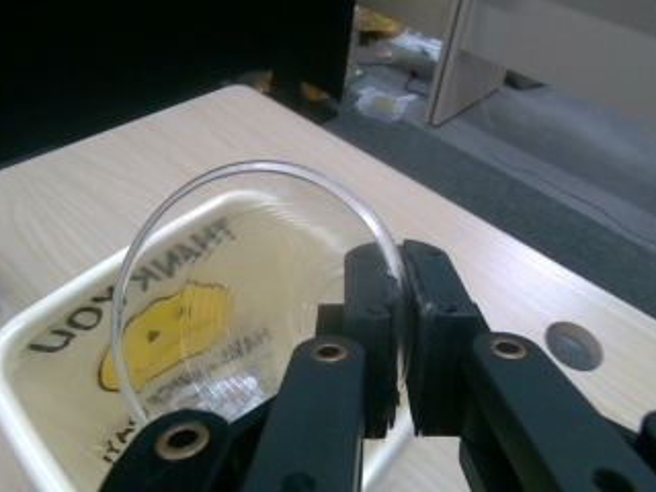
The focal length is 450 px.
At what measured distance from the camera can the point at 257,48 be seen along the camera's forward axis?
4.830 ft

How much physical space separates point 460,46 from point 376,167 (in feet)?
4.224

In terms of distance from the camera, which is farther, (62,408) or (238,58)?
(238,58)

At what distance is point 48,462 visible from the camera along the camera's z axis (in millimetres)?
166

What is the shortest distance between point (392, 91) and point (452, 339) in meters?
2.034

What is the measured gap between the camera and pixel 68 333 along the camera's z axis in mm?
218

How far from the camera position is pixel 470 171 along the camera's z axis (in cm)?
160.3

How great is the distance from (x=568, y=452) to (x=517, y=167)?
1.768 metres

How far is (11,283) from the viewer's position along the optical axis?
390 millimetres

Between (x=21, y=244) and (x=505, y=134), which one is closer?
(x=21, y=244)

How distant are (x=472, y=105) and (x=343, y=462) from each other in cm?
209.3

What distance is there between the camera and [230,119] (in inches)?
22.88

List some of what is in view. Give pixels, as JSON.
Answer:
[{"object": "clear dish", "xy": [255, 277]}]

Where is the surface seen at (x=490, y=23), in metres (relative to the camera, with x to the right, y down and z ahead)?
(0.550, -0.749, 1.465)

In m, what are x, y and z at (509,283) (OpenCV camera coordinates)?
(0.175, 0.037, 0.420)

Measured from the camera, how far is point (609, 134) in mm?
1855

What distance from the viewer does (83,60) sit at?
3.434 feet

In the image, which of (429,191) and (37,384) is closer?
(37,384)
